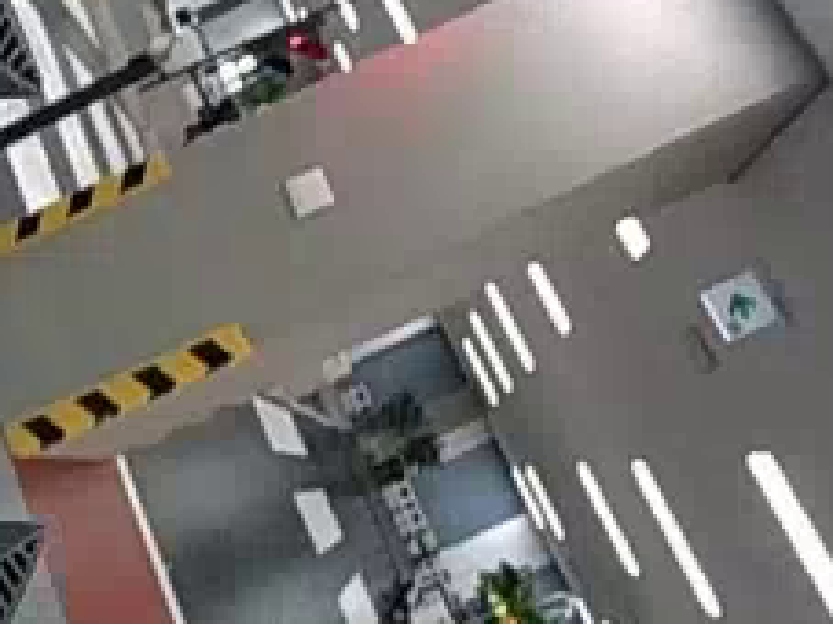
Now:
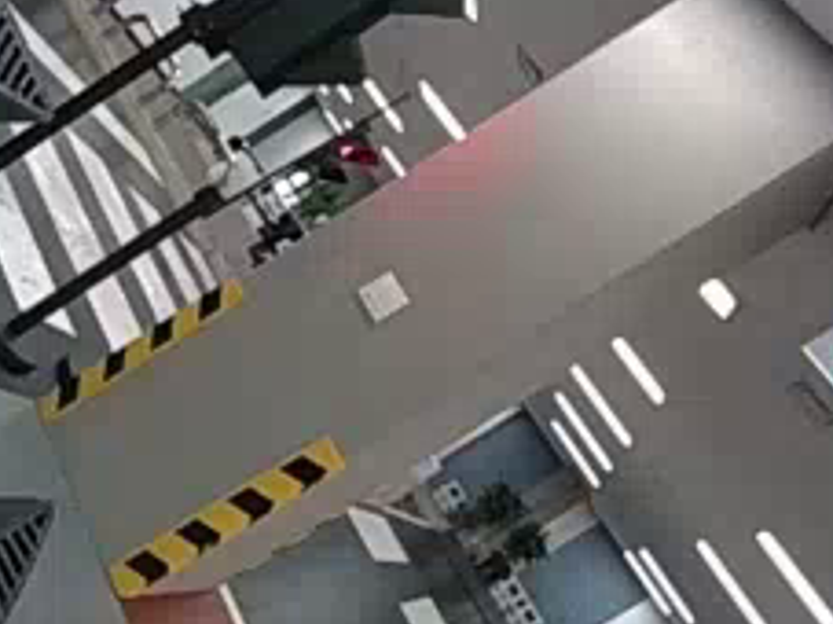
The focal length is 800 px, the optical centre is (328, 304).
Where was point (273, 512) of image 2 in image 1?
[175, 391]
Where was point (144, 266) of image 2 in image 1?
[71, 128]
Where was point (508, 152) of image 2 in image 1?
[453, 63]
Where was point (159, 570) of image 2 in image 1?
[55, 435]
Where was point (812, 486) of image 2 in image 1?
[687, 424]
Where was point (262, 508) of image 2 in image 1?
[164, 386]
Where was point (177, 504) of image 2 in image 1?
[81, 376]
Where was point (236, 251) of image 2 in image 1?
[170, 128]
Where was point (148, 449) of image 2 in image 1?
[55, 316]
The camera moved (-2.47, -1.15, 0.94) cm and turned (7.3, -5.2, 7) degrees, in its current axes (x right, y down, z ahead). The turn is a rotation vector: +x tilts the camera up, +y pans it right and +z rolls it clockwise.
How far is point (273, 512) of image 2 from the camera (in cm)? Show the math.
In image 1: (175, 391)
Lens distortion: small
With the camera's turn undone = (175, 391) rotated by (-7.3, 5.2, -7) degrees = (264, 508)
Disparity in x = 264 - 273 = -9 px, too small to triangulate
Depth by eye ≈ 247.7 cm
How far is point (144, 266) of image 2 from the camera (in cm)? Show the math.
In image 1: (71, 128)
Lens distortion: small
With the camera's turn undone = (71, 128) rotated by (-7.3, 5.2, -7) degrees = (140, 262)
Disparity in x = 140 - 144 = -4 px, too small to triangulate
Depth by eye ≈ 528.3 cm
